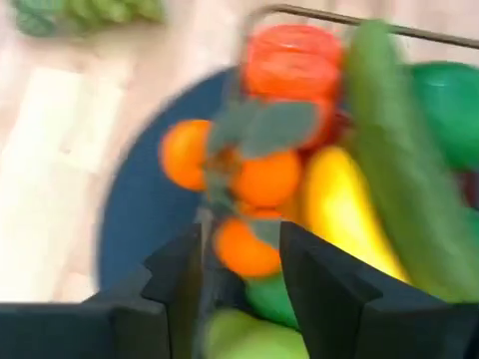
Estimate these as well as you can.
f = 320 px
[request] If the end effector should aim straight at the green fruit at (463,96), what in-plane move is needed? Measure in inches. Just the number. Use signs: + is left and up.
[reply] [-5.4, +1.5]
[request] Where's the cucumber at (421,209) relative to the claw, left or right?
[reply] right
[request] Would the hand remain short of the green fruit at (463,96) following a 2.9 inches forward move along its axis? Return a boolean.
[reply] True
